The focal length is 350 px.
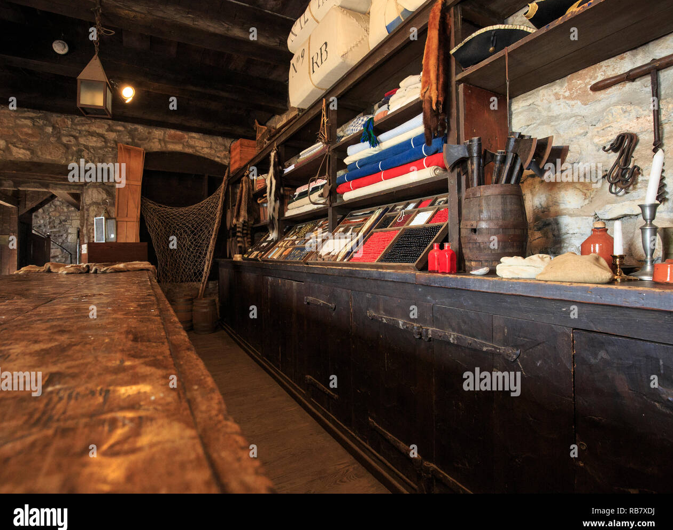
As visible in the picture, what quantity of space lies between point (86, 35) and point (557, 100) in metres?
4.73

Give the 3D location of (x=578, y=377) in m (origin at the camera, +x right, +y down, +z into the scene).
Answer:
(0.73, 0.34, 1.06)

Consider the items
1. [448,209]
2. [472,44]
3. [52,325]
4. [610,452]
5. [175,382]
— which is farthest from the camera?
[448,209]

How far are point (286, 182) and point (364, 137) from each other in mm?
1997

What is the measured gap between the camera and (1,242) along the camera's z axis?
359 inches

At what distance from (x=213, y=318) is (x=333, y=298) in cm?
373

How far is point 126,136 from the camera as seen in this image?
223 inches

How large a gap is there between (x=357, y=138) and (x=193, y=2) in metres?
2.40

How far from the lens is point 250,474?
0.96 ft

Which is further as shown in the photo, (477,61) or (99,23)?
(99,23)

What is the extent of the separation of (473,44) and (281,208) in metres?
2.88

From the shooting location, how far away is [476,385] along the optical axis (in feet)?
4.51

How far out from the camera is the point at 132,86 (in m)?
4.79

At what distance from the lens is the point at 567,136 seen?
1.70 meters

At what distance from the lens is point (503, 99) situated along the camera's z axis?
6.26 ft

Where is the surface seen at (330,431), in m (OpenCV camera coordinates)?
(-0.04, 1.16, 2.42)

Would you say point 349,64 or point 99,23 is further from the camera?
point 99,23

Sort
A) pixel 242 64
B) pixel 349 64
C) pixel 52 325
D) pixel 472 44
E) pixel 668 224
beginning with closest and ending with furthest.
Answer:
pixel 52 325
pixel 668 224
pixel 472 44
pixel 349 64
pixel 242 64

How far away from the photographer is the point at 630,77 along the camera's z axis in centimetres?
144

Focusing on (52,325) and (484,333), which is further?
(484,333)

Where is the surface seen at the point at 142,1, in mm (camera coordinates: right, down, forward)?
(-1865, -2537, 3372)

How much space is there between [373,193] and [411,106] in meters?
0.60
